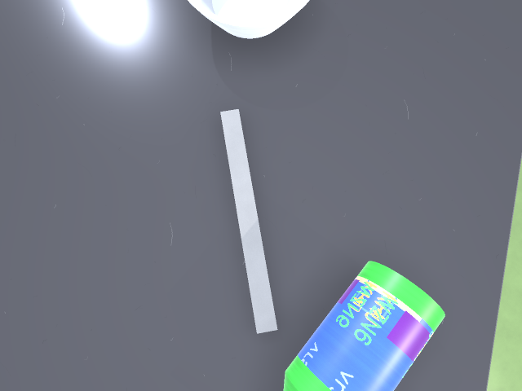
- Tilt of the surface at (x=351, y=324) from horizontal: 41 deg
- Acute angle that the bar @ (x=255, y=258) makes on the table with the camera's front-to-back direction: 12 deg
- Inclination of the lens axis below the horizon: 78 deg
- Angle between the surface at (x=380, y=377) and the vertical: 70 deg
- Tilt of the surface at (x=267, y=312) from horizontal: 0 deg
